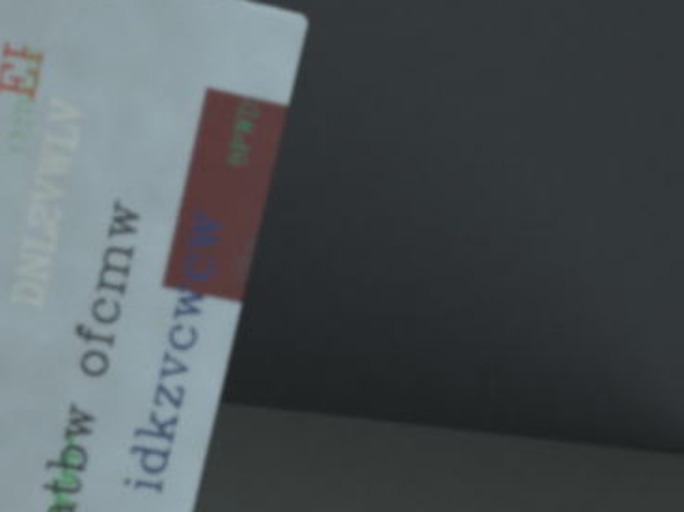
[request] How far from the camera would you say the spot at (151,125) is, in metres?
[reply] Roughly 0.225 meters from the viewpoint.
[request] If I'm looking through this camera, how far away is the spot at (198,442), in metres?
[reply] Estimated at 0.237 meters.
[request] Looking at this photo, what's the depth of the spot at (105,272), in metres?
[reply] 0.229 meters or so.
[request] The spot at (118,155) — depth, in metres?
[reply] Roughly 0.225 meters.
[request] How far is the spot at (235,2) away from the spot at (118,155), in metres?
[reply] Roughly 0.030 meters.
